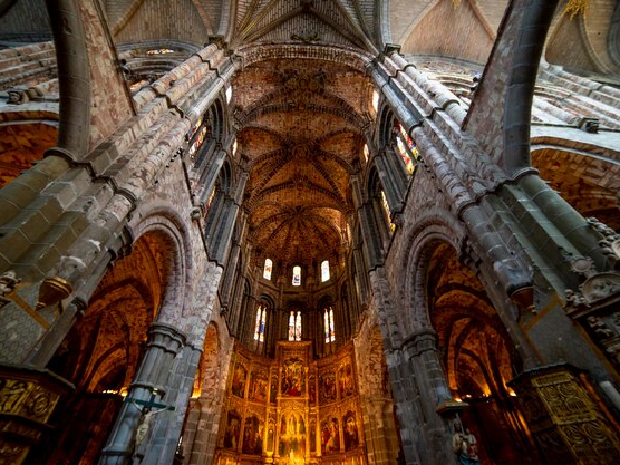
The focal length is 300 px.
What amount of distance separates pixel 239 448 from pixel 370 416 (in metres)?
6.16

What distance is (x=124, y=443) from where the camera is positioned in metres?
5.47

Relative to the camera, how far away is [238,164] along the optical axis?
53.8 ft

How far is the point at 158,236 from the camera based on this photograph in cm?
808

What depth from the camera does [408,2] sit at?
46.3ft

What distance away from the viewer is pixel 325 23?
14.9 m

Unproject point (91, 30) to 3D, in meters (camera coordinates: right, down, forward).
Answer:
(-3.90, -3.61, 5.30)

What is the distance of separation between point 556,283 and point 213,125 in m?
13.0

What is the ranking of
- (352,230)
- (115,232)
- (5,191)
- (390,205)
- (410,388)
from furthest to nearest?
(352,230) → (390,205) → (410,388) → (115,232) → (5,191)

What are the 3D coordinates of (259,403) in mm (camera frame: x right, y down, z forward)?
(-2639, 8840, 15395)

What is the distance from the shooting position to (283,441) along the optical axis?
585 inches

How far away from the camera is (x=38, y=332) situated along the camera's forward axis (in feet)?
11.5

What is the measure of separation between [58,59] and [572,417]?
8.47 m

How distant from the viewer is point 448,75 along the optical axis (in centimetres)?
1319

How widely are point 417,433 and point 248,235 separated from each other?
14787 mm

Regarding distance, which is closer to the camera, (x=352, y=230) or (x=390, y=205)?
(x=390, y=205)

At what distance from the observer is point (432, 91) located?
8476mm

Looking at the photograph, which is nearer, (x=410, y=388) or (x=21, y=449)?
(x=21, y=449)

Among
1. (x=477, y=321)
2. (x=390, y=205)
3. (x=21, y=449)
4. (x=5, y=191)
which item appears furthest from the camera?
(x=477, y=321)

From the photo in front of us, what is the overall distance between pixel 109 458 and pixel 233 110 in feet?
46.7

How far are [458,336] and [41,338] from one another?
47.7 feet

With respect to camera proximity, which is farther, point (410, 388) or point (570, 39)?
point (570, 39)

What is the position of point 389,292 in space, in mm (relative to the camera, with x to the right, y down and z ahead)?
(2878, 2178, 10771)
